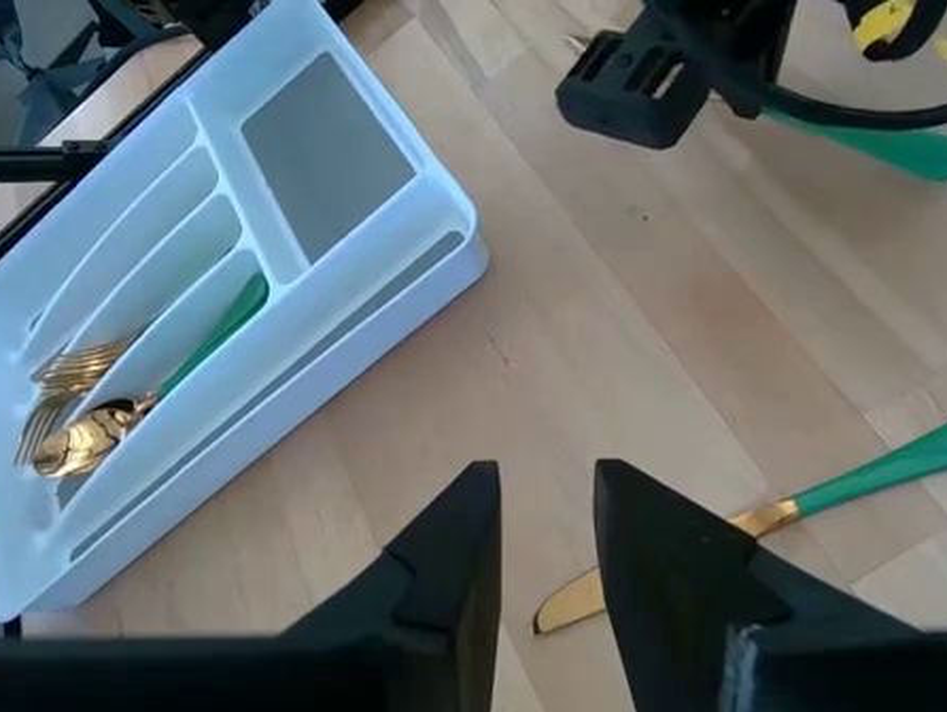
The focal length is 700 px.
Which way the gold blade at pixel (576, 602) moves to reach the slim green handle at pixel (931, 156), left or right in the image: right.
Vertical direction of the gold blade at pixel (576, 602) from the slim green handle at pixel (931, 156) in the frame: down
